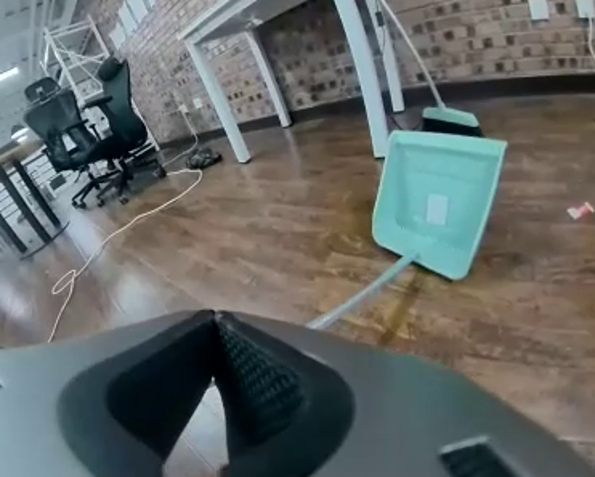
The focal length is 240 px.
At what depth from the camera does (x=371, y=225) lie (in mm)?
633

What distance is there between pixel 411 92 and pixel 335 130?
0.440 meters

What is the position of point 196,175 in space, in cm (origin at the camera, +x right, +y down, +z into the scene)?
(-58.3, -36.1, 129.9)

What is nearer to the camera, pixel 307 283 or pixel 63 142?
pixel 307 283

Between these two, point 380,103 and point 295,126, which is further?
point 295,126

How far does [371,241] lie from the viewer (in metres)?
0.594

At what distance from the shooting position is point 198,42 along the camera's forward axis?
2.593 feet

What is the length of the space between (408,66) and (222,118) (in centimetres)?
97.1

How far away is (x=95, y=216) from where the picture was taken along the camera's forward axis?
51.02 inches

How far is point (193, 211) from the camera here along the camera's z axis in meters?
0.958

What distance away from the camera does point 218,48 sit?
1277 millimetres

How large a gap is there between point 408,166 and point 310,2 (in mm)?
1127

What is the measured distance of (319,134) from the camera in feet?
4.060

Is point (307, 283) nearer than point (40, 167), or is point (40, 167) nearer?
point (307, 283)

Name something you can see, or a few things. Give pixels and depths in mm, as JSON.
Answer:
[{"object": "pan", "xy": [437, 203], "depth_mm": 476}]

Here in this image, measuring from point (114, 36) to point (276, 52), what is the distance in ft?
6.341

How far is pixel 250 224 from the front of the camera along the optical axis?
77.8cm

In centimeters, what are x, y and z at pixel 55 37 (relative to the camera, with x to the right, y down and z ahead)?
(-231.6, -199.3, 105.8)
